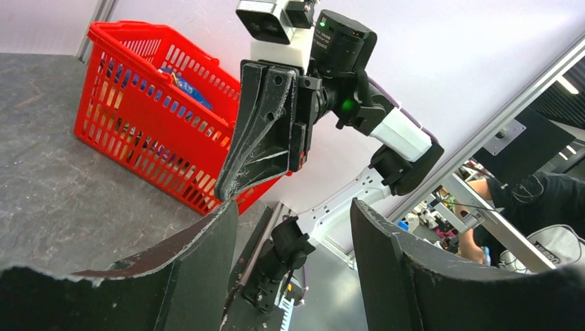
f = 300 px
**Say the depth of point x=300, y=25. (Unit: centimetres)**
25.2 centimetres

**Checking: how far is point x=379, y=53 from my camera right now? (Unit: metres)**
0.767 metres

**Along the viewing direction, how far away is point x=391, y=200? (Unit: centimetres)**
89.5 centimetres

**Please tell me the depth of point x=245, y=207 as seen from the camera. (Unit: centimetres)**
65.9 centimetres

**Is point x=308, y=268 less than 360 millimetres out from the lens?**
no

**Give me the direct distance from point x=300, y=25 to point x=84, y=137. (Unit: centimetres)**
57.0 centimetres

